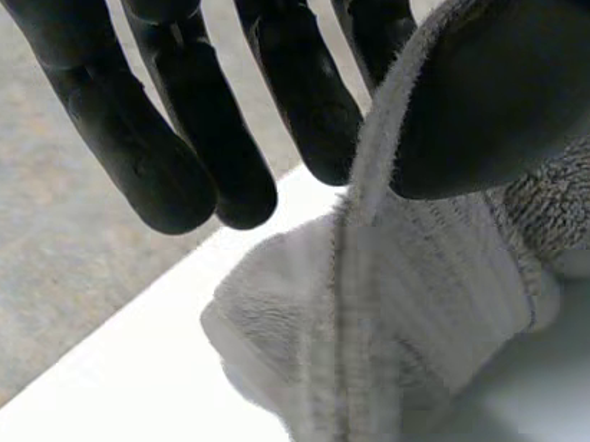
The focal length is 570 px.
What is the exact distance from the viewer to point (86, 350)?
562mm

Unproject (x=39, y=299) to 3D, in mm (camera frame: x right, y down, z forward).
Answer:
(-258, 80, 587)

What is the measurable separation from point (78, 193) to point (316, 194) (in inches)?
9.60

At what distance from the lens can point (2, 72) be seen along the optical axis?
1.803 feet

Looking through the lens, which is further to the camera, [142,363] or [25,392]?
[25,392]

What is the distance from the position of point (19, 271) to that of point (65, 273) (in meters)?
0.042

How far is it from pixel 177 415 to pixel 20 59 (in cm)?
39.1

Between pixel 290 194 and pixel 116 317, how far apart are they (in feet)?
0.724

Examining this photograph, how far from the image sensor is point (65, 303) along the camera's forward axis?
1.955 ft

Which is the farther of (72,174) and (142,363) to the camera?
(72,174)

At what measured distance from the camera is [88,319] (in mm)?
604

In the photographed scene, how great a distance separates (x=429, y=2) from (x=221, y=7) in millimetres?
261

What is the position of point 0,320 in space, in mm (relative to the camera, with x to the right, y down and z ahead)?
(-292, 100, 578)

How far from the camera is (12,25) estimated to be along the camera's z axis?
0.547 meters

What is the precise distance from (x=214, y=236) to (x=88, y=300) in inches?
5.76

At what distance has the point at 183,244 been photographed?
2.056 ft

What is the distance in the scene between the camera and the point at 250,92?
0.632 meters

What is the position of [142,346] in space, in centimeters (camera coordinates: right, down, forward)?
(-12.5, 10.4, 47.4)

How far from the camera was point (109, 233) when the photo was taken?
1.973 feet

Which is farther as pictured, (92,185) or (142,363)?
(92,185)

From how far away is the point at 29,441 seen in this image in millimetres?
457
